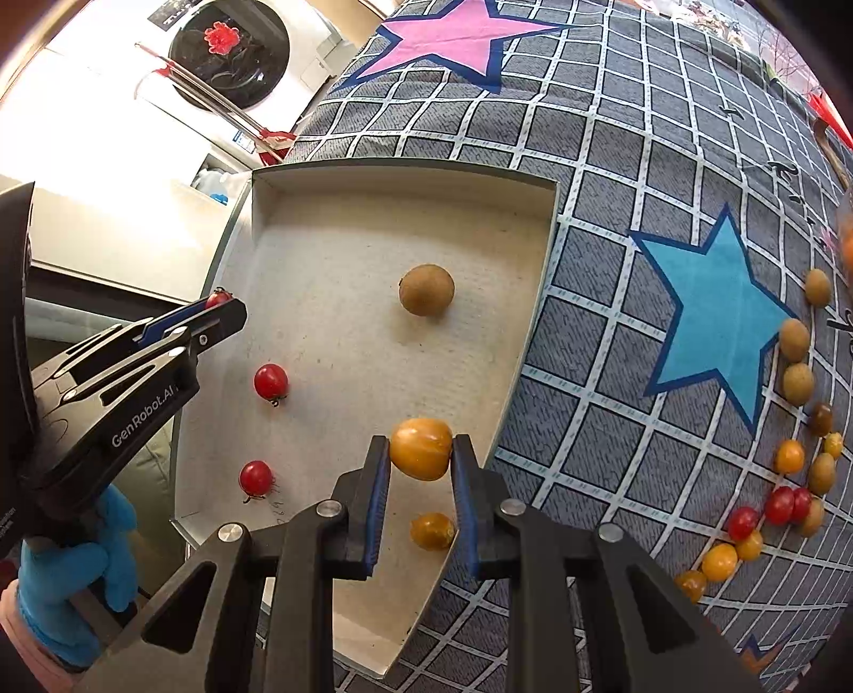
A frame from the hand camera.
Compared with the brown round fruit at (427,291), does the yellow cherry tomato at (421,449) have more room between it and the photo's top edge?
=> Yes.
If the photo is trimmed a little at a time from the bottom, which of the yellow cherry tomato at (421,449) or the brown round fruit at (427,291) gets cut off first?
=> The yellow cherry tomato.
